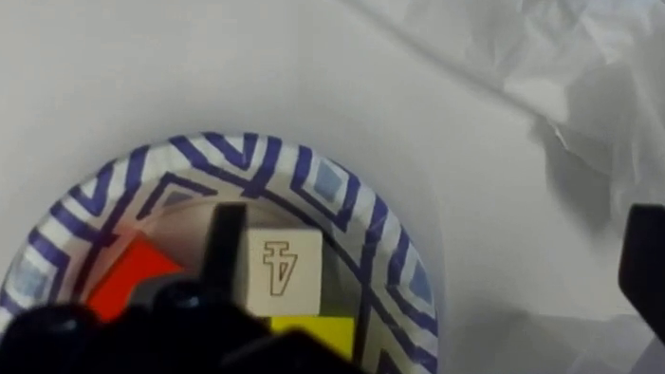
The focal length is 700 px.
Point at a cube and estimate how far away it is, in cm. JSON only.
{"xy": [279, 270], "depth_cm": 25.9}
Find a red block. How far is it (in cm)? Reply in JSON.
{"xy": [143, 263], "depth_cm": 26.0}
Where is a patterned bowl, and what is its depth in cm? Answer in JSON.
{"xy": [215, 168], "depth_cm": 25.1}
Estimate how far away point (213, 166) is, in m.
0.249
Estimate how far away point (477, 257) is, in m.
0.303
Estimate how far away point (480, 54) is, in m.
0.288
